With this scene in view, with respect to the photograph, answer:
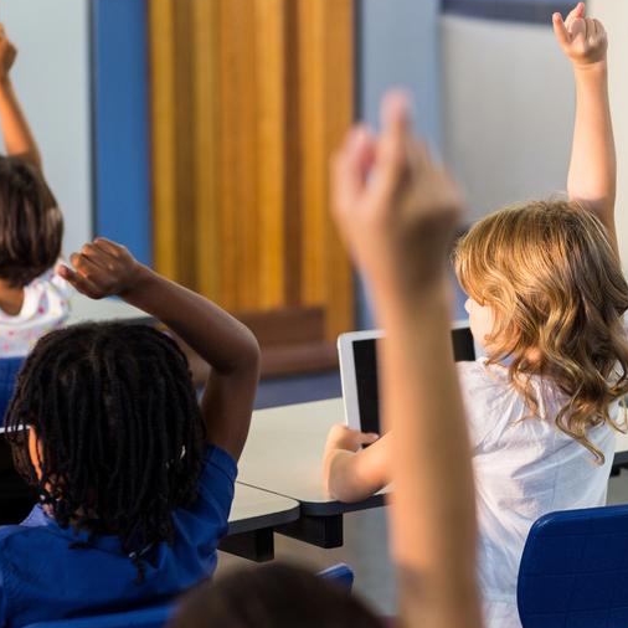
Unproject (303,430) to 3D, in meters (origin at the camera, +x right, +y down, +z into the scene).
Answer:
(-0.02, 0.24, 5.00)

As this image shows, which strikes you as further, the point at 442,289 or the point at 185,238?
the point at 185,238

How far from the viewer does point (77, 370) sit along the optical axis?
2657mm

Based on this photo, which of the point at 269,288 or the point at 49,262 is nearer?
the point at 49,262

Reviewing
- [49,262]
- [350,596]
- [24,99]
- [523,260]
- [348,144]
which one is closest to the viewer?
[348,144]

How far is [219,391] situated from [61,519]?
427 millimetres

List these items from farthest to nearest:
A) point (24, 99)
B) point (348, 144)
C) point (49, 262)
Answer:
point (24, 99) → point (49, 262) → point (348, 144)

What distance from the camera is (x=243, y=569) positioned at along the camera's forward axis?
57.9 inches

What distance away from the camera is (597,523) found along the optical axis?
125 inches

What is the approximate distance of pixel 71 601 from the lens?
266 centimetres

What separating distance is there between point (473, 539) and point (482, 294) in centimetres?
229

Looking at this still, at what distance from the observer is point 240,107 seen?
10.3 meters

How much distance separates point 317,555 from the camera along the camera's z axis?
6.66 m

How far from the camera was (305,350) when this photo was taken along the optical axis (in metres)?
10.7

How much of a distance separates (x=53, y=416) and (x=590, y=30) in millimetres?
1819

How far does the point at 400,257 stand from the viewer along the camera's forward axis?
1.21m

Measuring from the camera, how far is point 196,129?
1011 cm

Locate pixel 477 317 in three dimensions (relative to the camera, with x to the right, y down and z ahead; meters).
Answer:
(0.24, 0.00, 3.68)

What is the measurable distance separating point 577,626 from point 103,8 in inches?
260

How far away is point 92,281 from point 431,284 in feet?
4.70

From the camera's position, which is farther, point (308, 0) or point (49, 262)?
point (308, 0)

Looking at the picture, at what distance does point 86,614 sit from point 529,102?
8670 mm

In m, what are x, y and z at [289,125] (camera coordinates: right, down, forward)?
(-0.10, -0.82, 10.65)
